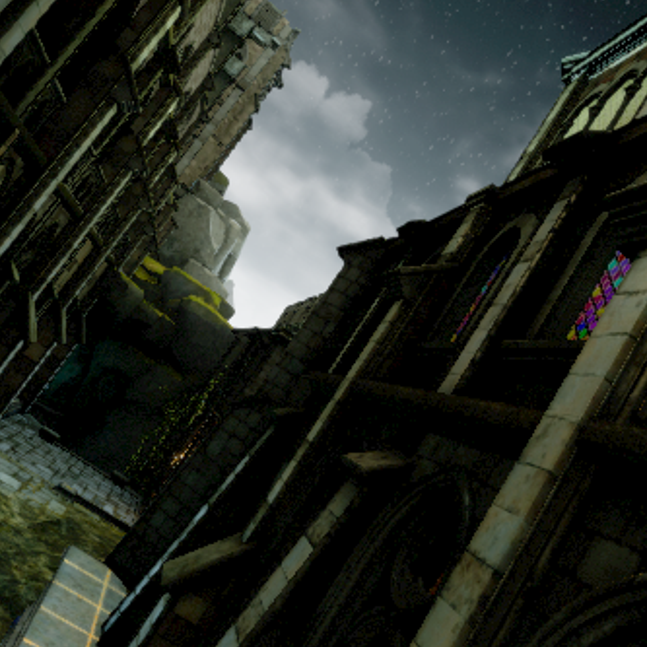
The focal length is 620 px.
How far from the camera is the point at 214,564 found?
8.01 m

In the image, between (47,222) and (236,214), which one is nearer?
(47,222)

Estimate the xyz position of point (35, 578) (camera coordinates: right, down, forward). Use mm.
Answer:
(-5094, 4501, 11003)

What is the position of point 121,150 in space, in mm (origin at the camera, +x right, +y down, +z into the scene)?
(-6800, -5789, 20744)

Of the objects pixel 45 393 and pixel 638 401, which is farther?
pixel 45 393

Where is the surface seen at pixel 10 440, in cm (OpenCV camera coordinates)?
(-1301, 485, 2577)

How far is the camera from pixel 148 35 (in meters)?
15.3

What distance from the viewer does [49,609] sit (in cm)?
997

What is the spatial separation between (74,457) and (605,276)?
93.7 ft

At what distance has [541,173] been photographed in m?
8.15

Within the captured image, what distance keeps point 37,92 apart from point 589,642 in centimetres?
1303

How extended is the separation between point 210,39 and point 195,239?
16.4m

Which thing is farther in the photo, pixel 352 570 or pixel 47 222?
pixel 47 222

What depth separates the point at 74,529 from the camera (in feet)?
47.1

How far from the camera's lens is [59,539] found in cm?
1327

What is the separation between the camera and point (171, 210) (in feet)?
127

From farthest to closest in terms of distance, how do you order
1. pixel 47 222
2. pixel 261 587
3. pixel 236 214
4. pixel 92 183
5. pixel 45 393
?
1. pixel 236 214
2. pixel 45 393
3. pixel 92 183
4. pixel 47 222
5. pixel 261 587

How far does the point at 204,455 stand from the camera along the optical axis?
13.3 metres

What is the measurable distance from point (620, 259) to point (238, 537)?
6021mm

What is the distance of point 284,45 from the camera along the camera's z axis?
168ft

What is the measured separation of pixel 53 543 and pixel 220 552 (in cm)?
645

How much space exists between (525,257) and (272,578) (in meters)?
4.30

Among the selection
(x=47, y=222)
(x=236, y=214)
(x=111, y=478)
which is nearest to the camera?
(x=47, y=222)
